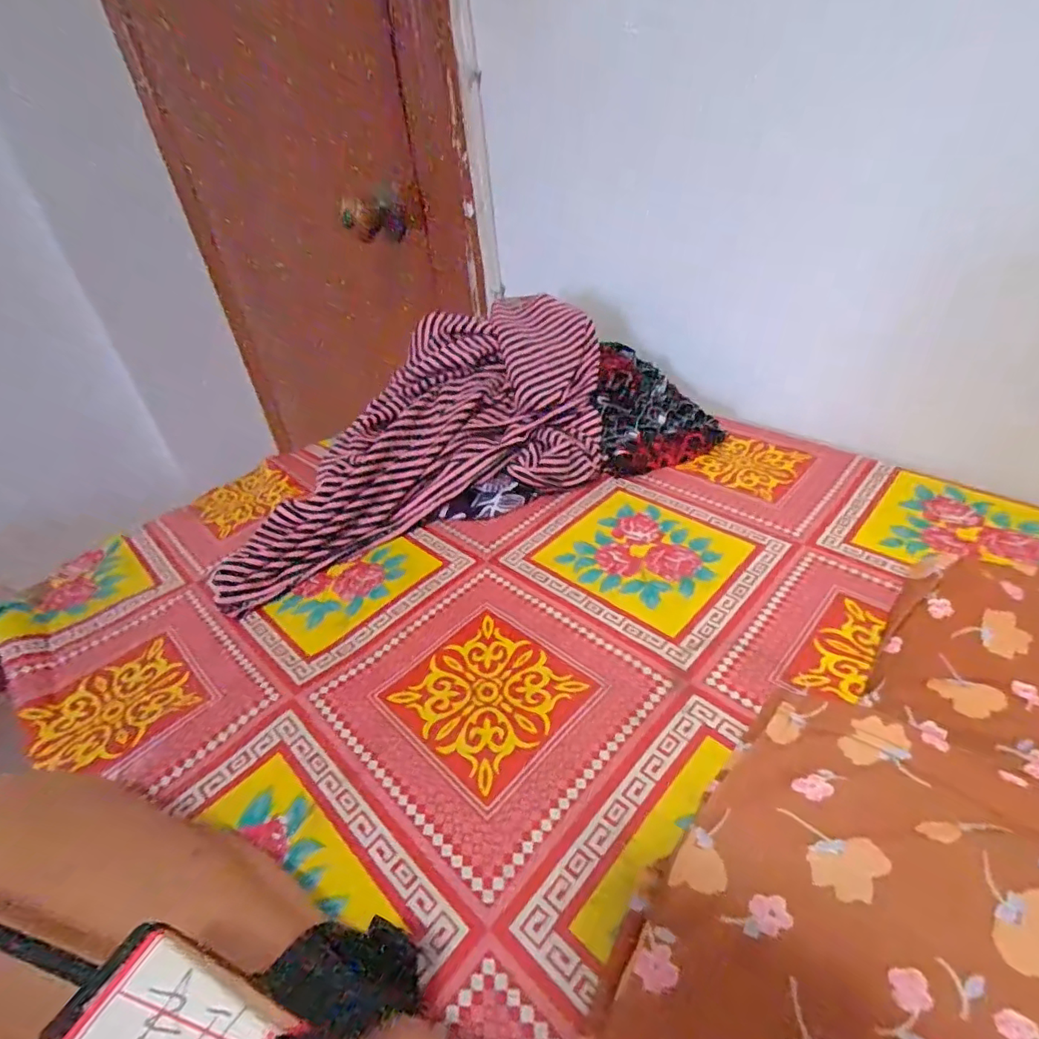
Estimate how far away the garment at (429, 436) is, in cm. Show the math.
Opposite edges: (210, 577), (602, 426)
Actual span ≈ 34.3 cm
Span in pixels = √((602 - 210)² + (577 - 426)²) = 420 px
Focal length ≈ 550 px
Distance = focal length × actual span / span in pixels = 550 × 34.3 / 420 = 44.9 cm
